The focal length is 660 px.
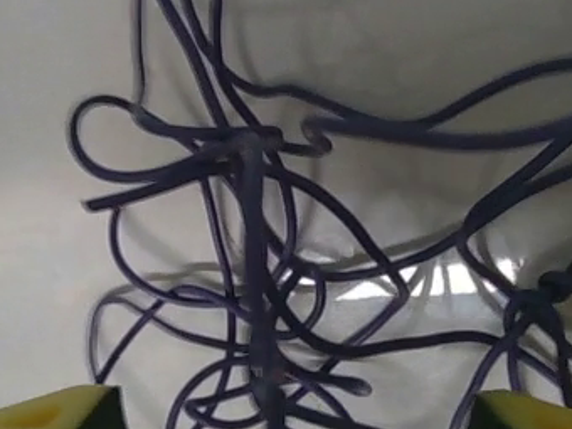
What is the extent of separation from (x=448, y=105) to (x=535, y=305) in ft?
0.111

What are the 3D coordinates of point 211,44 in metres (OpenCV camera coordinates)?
(-0.013, -0.030, 0.117)

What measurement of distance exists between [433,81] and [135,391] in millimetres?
107

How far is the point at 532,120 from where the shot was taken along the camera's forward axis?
0.096 m

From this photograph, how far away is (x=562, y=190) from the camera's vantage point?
0.097 metres

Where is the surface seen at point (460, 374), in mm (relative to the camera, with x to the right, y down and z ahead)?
(31, 28, 117)

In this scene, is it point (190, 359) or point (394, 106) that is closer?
point (394, 106)

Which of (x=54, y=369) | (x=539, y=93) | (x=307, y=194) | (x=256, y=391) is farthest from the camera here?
(x=54, y=369)

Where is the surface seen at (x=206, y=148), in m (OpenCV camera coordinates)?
(-0.015, -0.012, 0.124)

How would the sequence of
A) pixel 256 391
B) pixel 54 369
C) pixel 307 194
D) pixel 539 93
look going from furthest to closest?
pixel 54 369
pixel 256 391
pixel 307 194
pixel 539 93

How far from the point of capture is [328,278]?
0.123 metres

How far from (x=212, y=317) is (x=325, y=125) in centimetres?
5.2

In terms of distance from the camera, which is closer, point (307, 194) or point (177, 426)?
point (307, 194)

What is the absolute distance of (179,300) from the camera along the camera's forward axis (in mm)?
142

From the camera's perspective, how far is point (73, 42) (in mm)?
132

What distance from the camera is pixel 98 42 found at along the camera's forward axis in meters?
0.129

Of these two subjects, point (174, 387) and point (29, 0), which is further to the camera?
point (174, 387)

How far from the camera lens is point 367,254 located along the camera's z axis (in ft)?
0.385

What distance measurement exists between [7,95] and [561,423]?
0.128 metres

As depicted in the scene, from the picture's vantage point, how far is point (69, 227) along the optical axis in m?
0.153

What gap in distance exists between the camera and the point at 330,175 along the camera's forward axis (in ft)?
0.378

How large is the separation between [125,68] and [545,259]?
0.084m

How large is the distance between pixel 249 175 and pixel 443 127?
0.035 m
